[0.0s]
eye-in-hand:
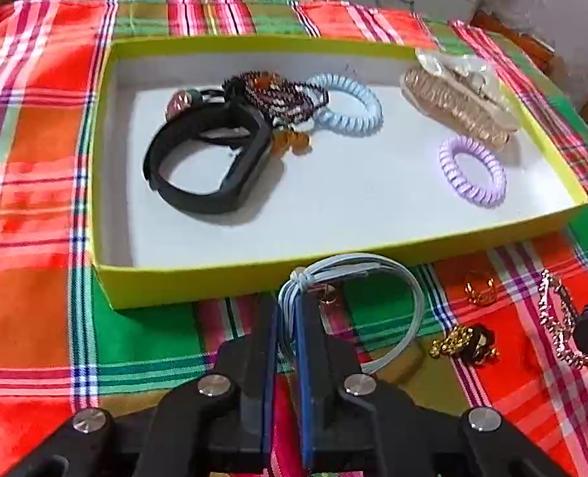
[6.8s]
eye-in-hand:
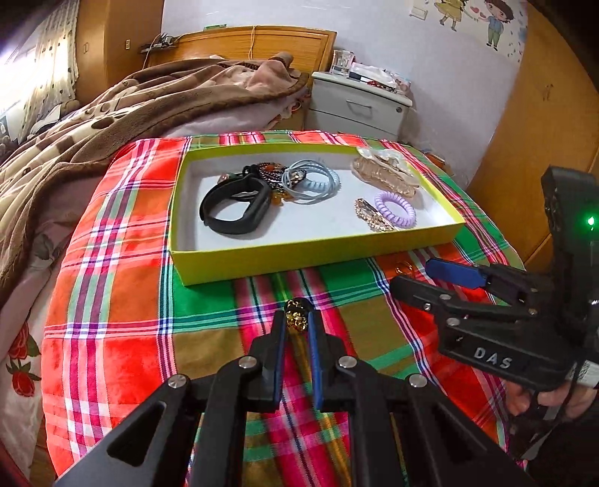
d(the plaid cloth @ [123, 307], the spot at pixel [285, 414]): 0.126 m
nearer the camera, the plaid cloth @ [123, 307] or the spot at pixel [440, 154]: the plaid cloth @ [123, 307]
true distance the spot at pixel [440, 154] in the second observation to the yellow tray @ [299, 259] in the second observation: 1.400 m
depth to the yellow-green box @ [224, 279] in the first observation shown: 0.145 m
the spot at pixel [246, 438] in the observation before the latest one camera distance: 0.073 m
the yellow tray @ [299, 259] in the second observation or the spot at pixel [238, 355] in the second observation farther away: the yellow tray @ [299, 259] in the second observation
